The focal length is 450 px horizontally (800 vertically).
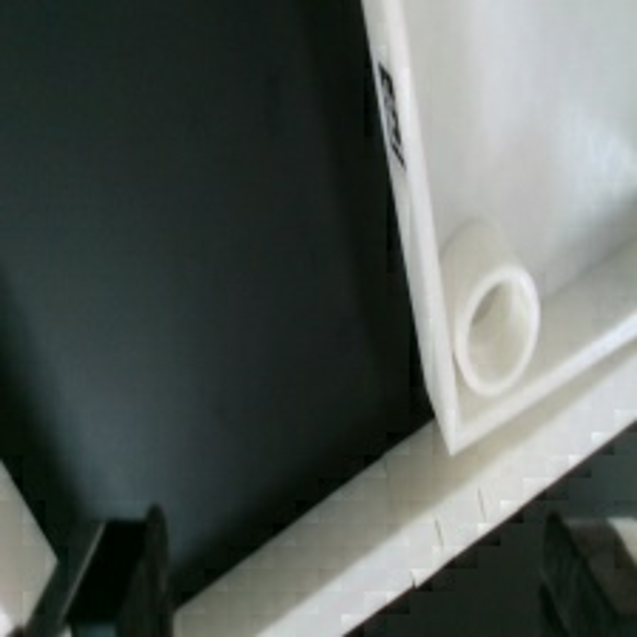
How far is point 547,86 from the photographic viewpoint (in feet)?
0.592

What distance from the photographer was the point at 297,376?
20.2cm

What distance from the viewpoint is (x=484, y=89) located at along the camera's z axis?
177 millimetres

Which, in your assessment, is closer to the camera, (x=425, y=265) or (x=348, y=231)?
(x=425, y=265)

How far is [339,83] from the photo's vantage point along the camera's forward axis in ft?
0.562

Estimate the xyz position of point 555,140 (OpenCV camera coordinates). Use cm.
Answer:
(9.6, -4.0, 18.7)

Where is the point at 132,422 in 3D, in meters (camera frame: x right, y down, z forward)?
(-0.084, 0.027, 0.197)

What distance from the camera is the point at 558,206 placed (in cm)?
19.5

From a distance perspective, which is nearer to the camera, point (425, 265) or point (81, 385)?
point (425, 265)

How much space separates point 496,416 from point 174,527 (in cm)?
14.8

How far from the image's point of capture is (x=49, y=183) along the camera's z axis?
0.548ft

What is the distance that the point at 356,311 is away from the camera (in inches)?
7.75

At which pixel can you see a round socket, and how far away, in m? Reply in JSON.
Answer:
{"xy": [499, 328], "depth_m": 0.185}

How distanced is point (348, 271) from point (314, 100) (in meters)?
0.043

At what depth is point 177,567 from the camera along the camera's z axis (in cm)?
22.0

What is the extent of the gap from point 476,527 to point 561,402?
0.152ft

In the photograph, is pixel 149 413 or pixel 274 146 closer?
pixel 274 146
